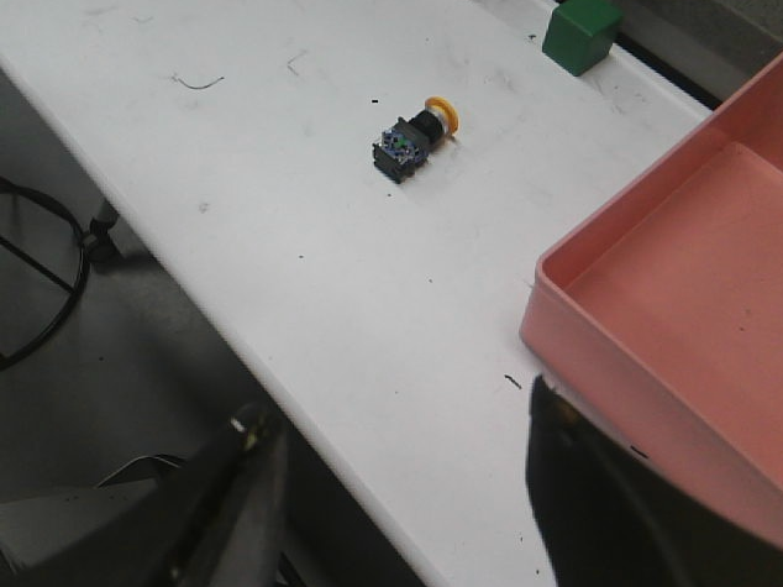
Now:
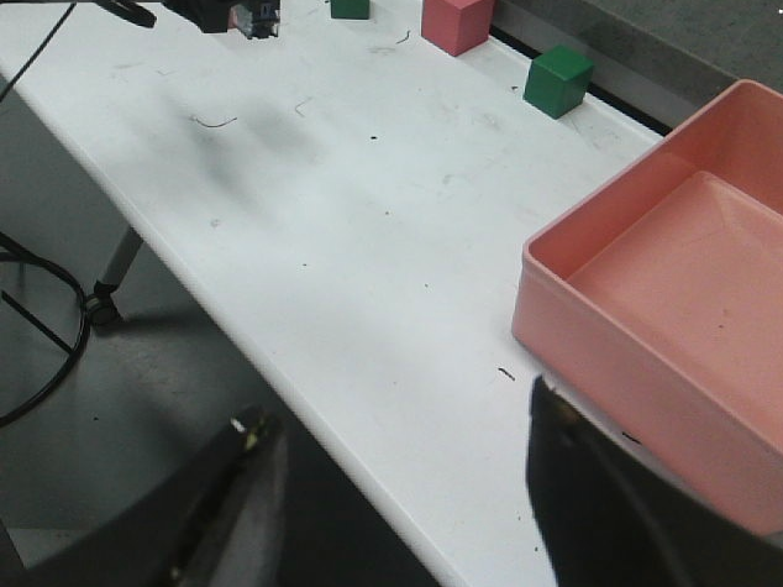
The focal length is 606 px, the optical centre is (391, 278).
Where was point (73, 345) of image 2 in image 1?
[73, 284]
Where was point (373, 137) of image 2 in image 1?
[374, 101]
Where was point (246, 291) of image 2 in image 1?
[238, 286]
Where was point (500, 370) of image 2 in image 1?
[507, 377]
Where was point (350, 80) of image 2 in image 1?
[349, 29]
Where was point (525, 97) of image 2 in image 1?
[544, 48]
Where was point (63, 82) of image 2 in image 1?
[31, 34]
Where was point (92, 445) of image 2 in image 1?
[99, 384]
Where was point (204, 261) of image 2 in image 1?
[193, 252]
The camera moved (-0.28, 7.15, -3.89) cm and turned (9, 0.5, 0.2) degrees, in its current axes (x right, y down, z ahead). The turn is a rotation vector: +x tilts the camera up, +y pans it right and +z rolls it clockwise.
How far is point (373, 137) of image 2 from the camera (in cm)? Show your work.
Same point in image 1: (374, 101)
Lens distortion: small
Corrected for the turn = (374, 101) rotated by (-9, -0.5, -0.2) degrees = (369, 201)
Parallax in y = 201 - 137 = 64 px
Pixels from centre = 201 - 278 = -77 px
Depth = (focal length · move down - pixels from centre · move ahead) / parallax = (606 · 7.15 - (-77) · (-3.89)) / 64 = (4332.9 - 299.53) / 64 = 4033.37 / 64 = 63.0 cm
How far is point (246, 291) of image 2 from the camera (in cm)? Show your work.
Same point in image 1: (238, 286)
Lens distortion: small
Corrected for the turn = (238, 286) rotated by (-9, -0.5, -0.2) degrees = (230, 383)
Parallax in y = 383 - 291 = 92 px
Pixels from centre = 383 - 278 = 105 px
Depth = (focal length · move down - pixels from centre · move ahead) / parallax = (606 · 7.15 - 105 · (-3.89)) / 92 = (4332.9 - (-408.45)) / 92 = 4741.35 / 92 = 51.5 cm
